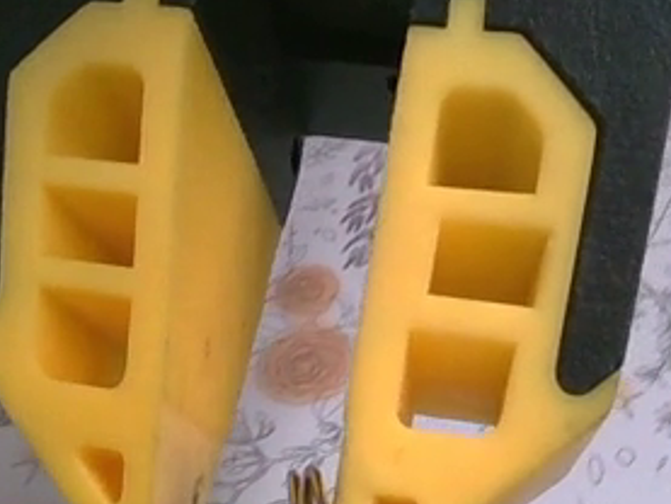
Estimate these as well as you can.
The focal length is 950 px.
Range to pixel (98, 318) in millimetres?
Answer:
102 millimeters
Report the depth value at pixel (224, 350). Use millimetres.
Answer:
119 millimeters
depth of pixel (434, 478)
Use millimetres.
Answer:
93 millimeters
distance camera pixel (538, 156)
Use millimetres.
Answer:
95 millimeters
